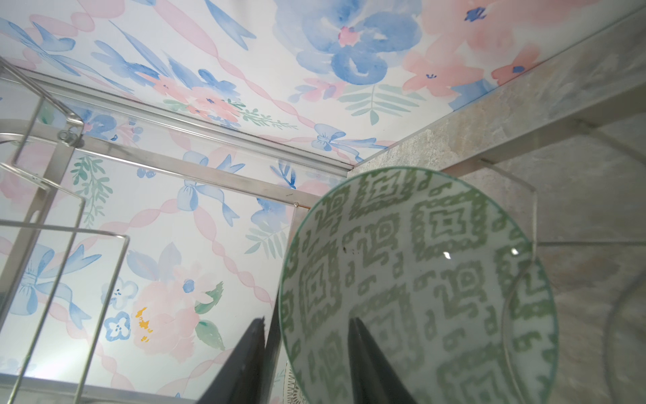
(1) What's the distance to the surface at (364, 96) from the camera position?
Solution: I'd say 29.7 cm.
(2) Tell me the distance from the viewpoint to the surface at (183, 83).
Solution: Approximately 40.1 cm.
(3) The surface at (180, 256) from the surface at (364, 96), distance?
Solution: Close to 53.1 cm.
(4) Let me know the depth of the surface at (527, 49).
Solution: I'd say 17.8 cm.
